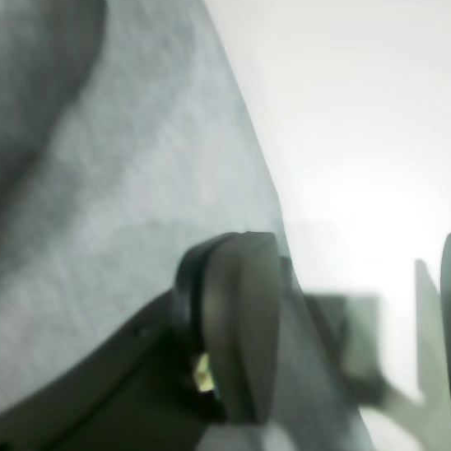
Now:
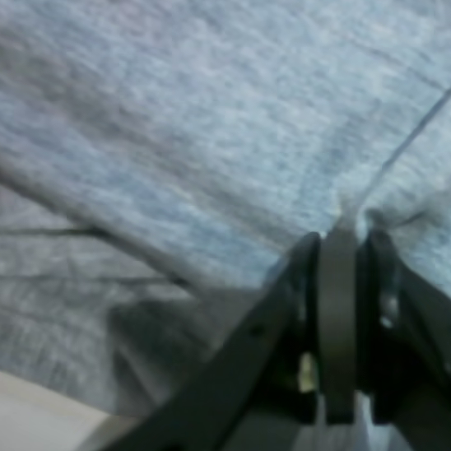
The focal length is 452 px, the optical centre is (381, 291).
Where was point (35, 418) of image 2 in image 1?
out of view
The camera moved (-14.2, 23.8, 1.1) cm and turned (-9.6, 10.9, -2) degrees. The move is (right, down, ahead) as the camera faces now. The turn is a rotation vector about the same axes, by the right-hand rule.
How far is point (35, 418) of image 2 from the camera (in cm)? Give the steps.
In image 1: out of view, so can't triangulate
Estimated depth ≈ 15.3 cm
